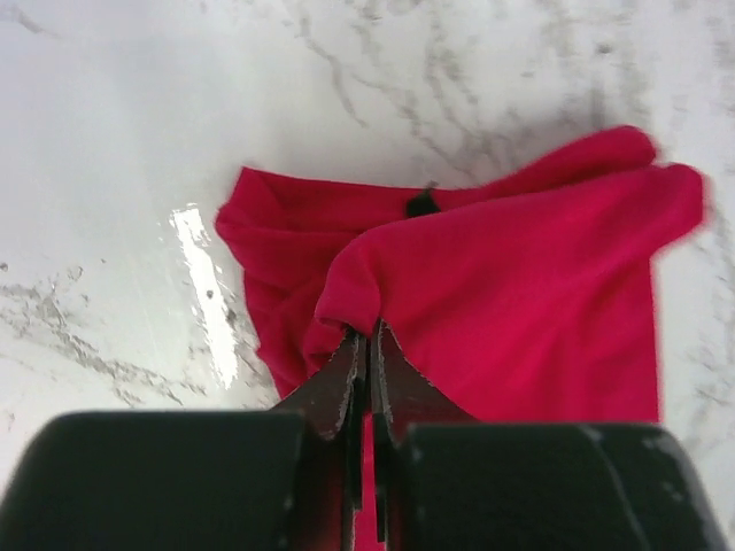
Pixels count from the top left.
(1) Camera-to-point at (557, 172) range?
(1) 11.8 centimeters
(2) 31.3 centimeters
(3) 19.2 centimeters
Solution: (3) 19.2 centimeters
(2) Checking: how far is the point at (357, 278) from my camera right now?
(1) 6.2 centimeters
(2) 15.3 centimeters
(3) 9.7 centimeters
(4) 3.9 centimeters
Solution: (2) 15.3 centimeters
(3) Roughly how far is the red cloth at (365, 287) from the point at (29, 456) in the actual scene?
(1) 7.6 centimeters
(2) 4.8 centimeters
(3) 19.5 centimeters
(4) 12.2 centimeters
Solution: (4) 12.2 centimeters
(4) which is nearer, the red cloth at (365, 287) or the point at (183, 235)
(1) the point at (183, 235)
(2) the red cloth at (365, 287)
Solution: (2) the red cloth at (365, 287)
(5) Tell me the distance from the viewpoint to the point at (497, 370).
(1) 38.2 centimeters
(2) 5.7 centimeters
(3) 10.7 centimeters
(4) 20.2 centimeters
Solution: (4) 20.2 centimeters
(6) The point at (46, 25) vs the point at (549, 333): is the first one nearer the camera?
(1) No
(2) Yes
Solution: (2) Yes
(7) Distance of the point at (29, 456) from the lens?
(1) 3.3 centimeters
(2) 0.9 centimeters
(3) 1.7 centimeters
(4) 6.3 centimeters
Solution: (1) 3.3 centimeters
